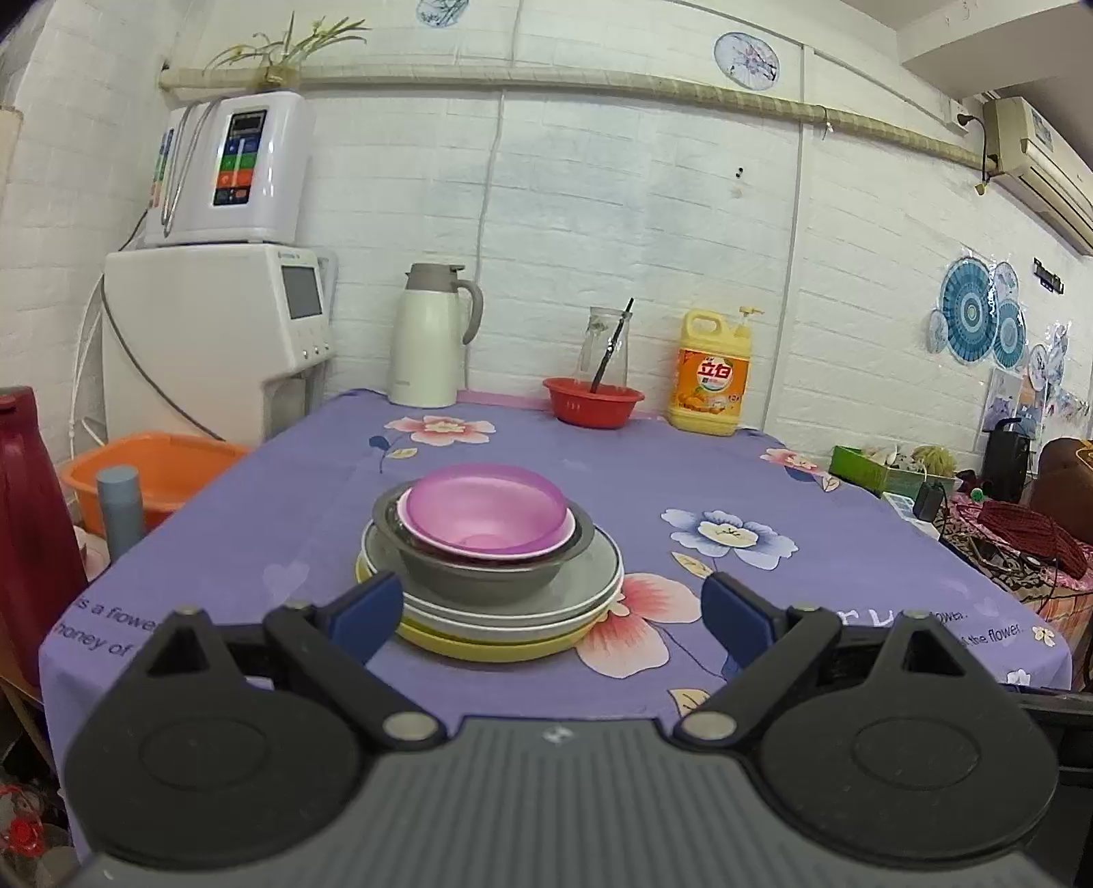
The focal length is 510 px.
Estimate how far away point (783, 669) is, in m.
0.072
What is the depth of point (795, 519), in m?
0.568
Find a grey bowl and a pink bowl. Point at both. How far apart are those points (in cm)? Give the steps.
Grey bowl: pixel (477, 570), depth: about 26.8 cm
Pink bowl: pixel (488, 514), depth: about 32.0 cm
Gap in the image plane: about 2.4 cm
Depth gap = 32.0 - 26.8 = 5.2 cm
Straight-line distance = sqrt(gap in the image plane^2 + depth gap^2) = sqrt(2.4^2 + 5.2^2) = 5.7 cm
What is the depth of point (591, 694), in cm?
26.3
